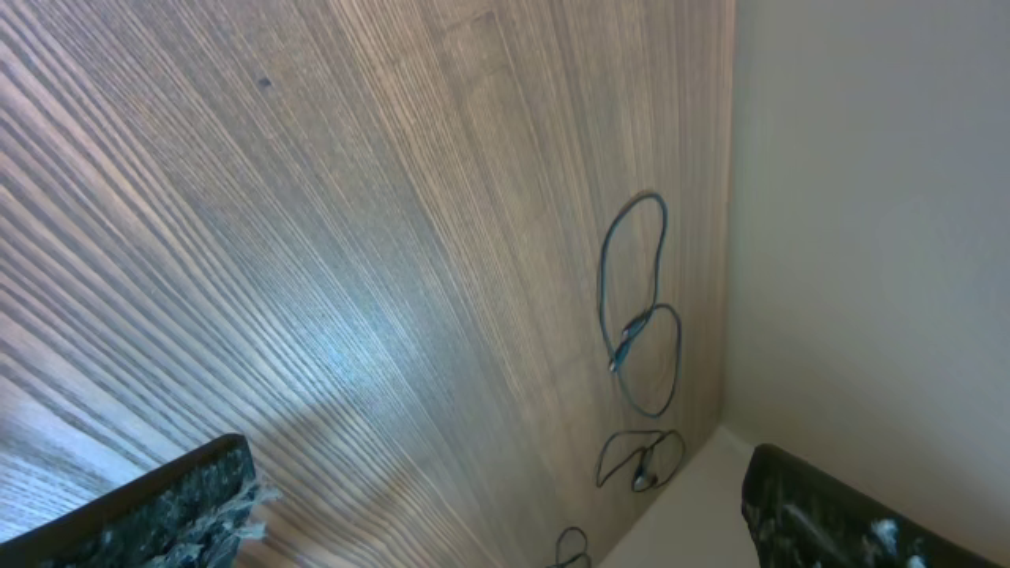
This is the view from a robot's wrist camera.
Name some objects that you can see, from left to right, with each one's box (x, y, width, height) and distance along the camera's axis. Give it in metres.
1. black cable: [595, 429, 91, 63], 0.889 m
2. black cable: [598, 192, 84, 228], 0.643 m

